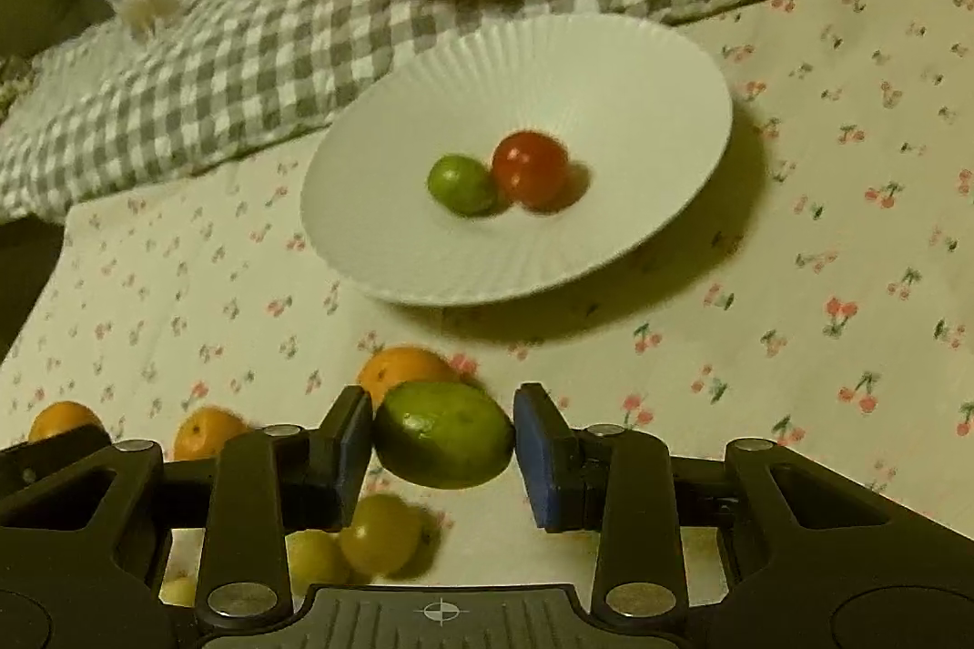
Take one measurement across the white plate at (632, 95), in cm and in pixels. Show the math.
Real size ≈ 20.2 cm
Edge pixels: (305, 232), (725, 83)
Size in the image = √((725 - 305)² + (232 - 83)²) = 446 px
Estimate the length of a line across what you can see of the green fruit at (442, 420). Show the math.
Real size ≈ 2.1 cm
Edge pixels: (442, 382), (442, 488)
Size in the image = 488 - 382 = 106 px
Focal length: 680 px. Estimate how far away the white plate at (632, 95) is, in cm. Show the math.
Depth = focal length · real size / size in the image = 680 · 20.2 / 446 = 30.8 cm
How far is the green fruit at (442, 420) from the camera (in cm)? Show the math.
Depth = focal length · real size / size in the image = 680 · 2.1 / 106 = 13.5 cm
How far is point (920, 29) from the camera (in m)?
0.295
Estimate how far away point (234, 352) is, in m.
0.339
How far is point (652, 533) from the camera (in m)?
0.069
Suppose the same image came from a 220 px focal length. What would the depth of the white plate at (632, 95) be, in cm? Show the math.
Depth = focal length · real size / size in the image = 220 · 20.2 / 446 = 10.0 cm
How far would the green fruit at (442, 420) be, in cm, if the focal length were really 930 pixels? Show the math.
Depth = focal length · real size / size in the image = 930 · 2.1 / 106 = 18.4 cm
